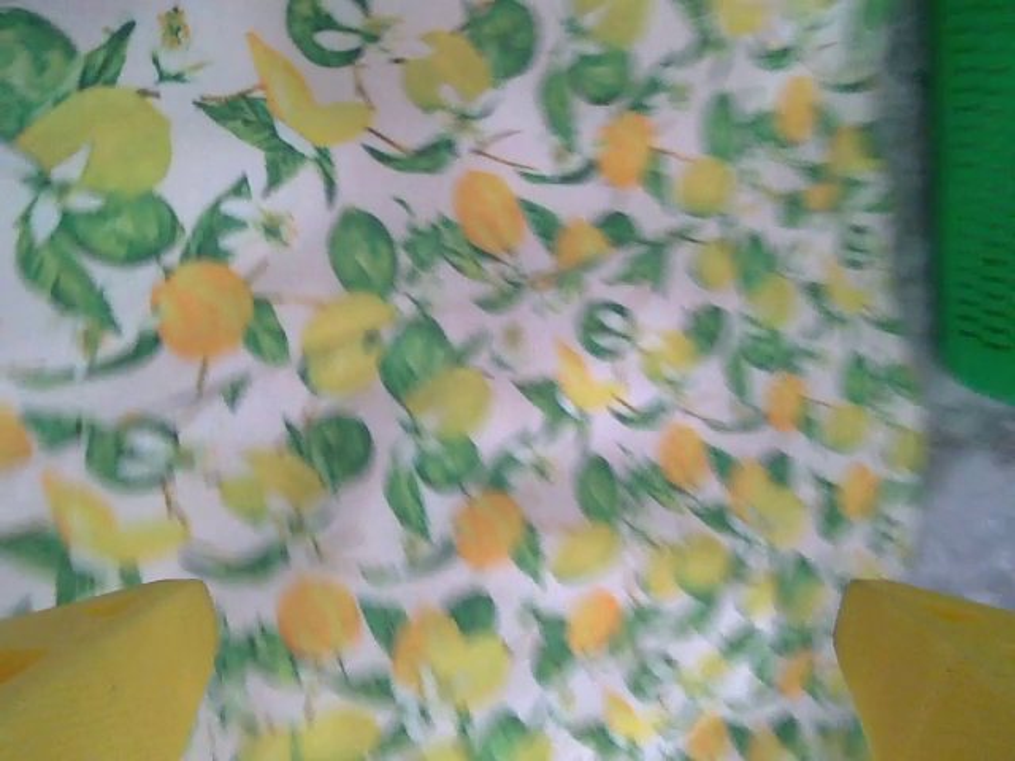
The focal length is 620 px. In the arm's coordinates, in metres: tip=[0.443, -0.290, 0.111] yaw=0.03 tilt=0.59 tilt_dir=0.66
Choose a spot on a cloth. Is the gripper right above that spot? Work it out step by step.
Cloth: at (455, 332)
Going straight down, the gripper lands at: (366, 474)
Offset right in the image ≈ 0.027 m
Offset up in the image ≈ 0.039 m
Image right, in the arm's axes = (cos(yaw), sin(yaw)) = (cos(0.03), sin(0.03)) = (1.000, 0.030)
Image up, in the arm's axes = (-sin(yaw), cos(yaw)) = (-0.030, 1.000)
Move = offset right × image right + offset up × image up = 0.027 × (1.000, 0.030) + 0.039 × (-0.030, 1.000) = (0.026, 0.040) m
Target = tip + move = (0.443, -0.290) + (0.026, 0.040) = (0.469, -0.250) m
Length of the move = √(0.026² + 0.040²) = 0.048 m
Lined up (within 0.02 m)? 0.048 ≥ 0.02, so no
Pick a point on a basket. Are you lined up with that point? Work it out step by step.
Basket: at (974, 30)
Going straight down, the gripper lands at: (366, 474)
Offset right in the image ≈ 0.230 m
Offset up in the image ≈ 0.152 m
Image right, in the arm's axes = (cos(yaw), sin(yaw)) = (cos(0.03), sin(0.03)) = (1.000, 0.030)
Image up, in the arm's axes = (-sin(yaw), cos(yaw)) = (-0.030, 1.000)
Move = offset right × image right + offset up × image up = 0.230 × (1.000, 0.030) + 0.152 × (-0.030, 1.000) = (0.225, 0.159) m
Target = tip + move = (0.443, -0.290) + (0.225, 0.159) = (0.668, -0.131) m
Length of the move = √(0.225² + 0.159²) = 0.276 m
Lined up (within 0.02 m)? 0.276 ≥ 0.02, so no
